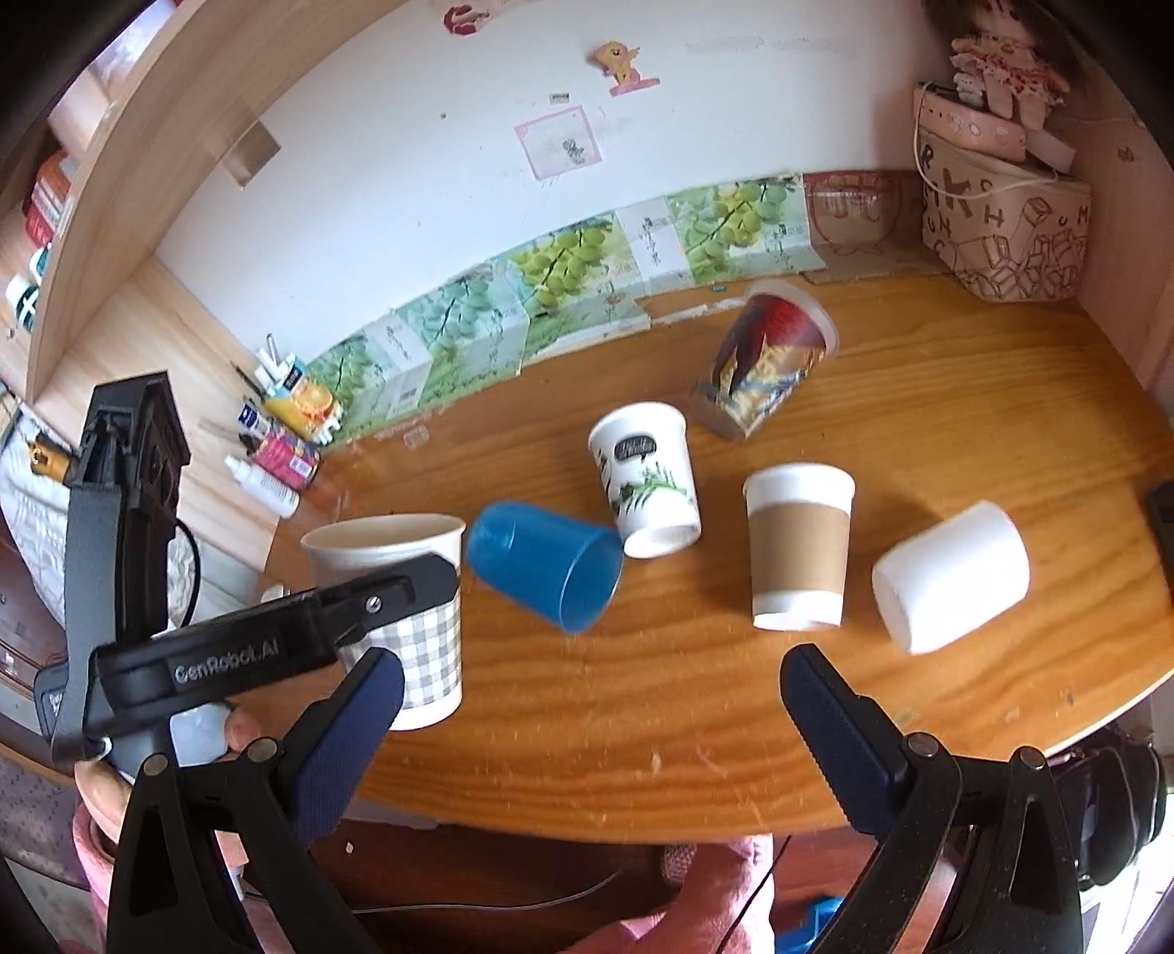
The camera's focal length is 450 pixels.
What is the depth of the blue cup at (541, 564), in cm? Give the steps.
Real size ≈ 6.3 cm
Opposite edges: (529, 609), (556, 514)
Size in the image = √((556 - 529)² + (609 - 514)²) = 99 px
Distance = focal length × real size / size in the image = 450 × 6.3 / 99 = 28.6 cm
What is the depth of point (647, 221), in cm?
42.0
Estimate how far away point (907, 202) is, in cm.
33.8
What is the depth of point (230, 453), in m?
0.485
